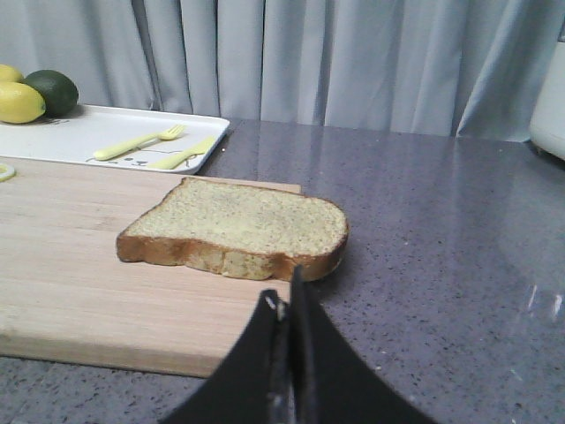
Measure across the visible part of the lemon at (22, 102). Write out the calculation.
Actual span: about 5.1 cm
Edge pixels: (22, 84), (22, 122)
Span in pixels = 122 - 84 = 38 px
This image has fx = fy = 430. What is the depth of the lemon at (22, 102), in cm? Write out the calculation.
Depth = focal length * actual span / span in pixels = 430 * 5.1 / 38 = 57.7 cm
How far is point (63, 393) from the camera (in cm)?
20.2
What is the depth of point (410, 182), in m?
0.517
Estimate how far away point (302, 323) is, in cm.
9.2
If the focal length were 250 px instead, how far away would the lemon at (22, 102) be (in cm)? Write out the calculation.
Depth = focal length * actual span / span in pixels = 250 * 5.1 / 38 = 33.6 cm
